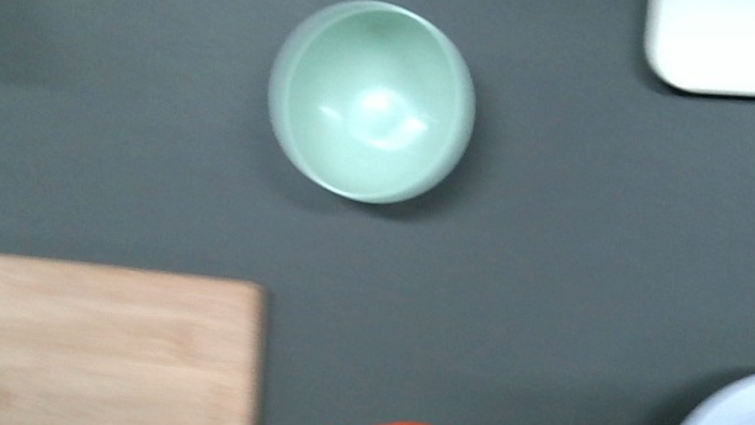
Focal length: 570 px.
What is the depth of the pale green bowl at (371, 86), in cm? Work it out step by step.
Real size ≈ 14.5 cm
Edge pixels: (269, 101), (473, 101)
Size in pixels = 473 - 269 = 204 px
Distance from the camera = focal length * real size / size in pixels = 570 * 14.5 / 204 = 40.5 cm
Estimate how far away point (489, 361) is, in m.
0.467
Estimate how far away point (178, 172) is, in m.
0.459
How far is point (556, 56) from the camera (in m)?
0.437
